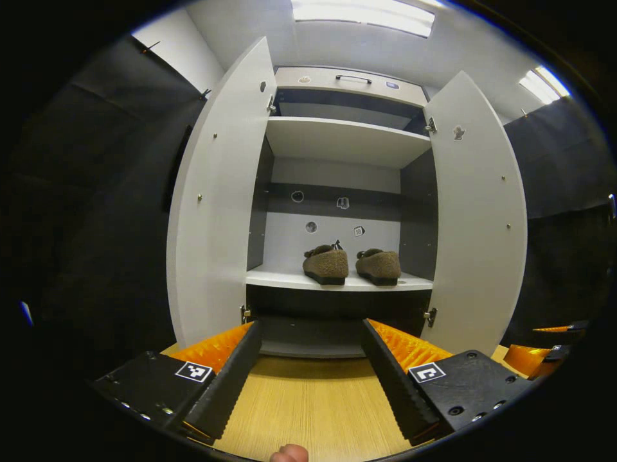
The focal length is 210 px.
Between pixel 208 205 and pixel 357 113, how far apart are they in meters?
0.600

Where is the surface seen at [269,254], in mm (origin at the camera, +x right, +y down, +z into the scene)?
(-138, 94, 713)

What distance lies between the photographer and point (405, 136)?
1.509ft

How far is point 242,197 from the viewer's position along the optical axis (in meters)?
0.379

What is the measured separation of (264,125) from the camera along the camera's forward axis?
442 millimetres

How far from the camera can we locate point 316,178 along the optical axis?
0.702 meters

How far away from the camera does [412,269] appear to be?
575 millimetres

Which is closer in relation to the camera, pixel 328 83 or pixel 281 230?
pixel 328 83

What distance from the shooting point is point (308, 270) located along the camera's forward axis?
50.6 centimetres

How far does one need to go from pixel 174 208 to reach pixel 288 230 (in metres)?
0.530

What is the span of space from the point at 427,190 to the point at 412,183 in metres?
0.107

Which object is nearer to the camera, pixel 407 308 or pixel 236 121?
pixel 236 121

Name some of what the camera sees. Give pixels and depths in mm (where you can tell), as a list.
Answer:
- worktop (310, 404)
- shoe cabinet (346, 138): 528 mm

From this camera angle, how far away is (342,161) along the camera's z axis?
699 millimetres

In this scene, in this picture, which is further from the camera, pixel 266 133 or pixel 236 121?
pixel 266 133

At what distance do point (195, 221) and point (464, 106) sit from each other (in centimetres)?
57.3

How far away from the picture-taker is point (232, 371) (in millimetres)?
79

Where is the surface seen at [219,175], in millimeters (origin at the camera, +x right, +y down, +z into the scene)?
(-128, -90, 266)
